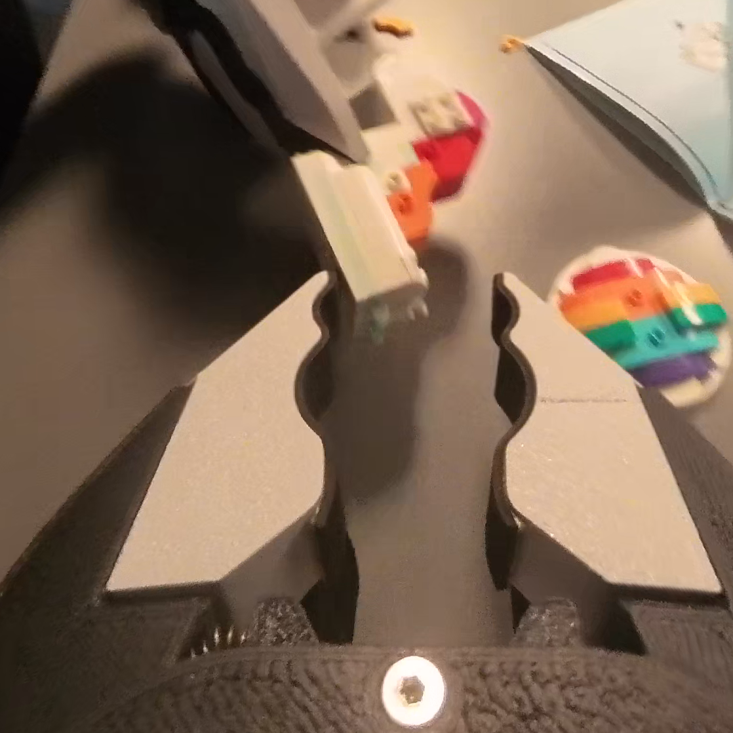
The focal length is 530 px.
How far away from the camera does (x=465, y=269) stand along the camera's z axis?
7.71 inches

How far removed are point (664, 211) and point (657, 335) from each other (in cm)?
6.7

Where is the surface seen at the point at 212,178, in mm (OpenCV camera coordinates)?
(-62, -79, 221)

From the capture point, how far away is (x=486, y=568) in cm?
15.5

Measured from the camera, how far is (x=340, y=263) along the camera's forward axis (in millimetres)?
138

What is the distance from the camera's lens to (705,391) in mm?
165

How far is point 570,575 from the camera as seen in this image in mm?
66

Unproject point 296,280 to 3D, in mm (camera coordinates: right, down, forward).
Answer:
(-25, -33, 198)

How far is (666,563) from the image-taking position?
0.064 meters

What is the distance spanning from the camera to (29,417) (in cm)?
18.4

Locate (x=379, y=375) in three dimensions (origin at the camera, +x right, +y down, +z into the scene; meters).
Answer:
(0.005, 0.002, 0.181)

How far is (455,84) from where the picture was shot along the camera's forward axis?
237 mm

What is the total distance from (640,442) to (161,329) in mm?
163

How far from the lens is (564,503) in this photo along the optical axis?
7.2cm
